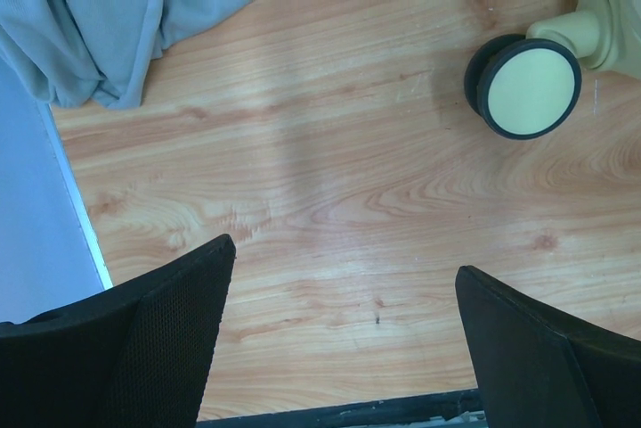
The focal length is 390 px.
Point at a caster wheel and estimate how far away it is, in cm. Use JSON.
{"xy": [523, 79], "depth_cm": 20.7}
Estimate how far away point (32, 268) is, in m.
0.310
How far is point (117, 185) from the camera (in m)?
0.298
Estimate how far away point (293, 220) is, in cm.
29.3
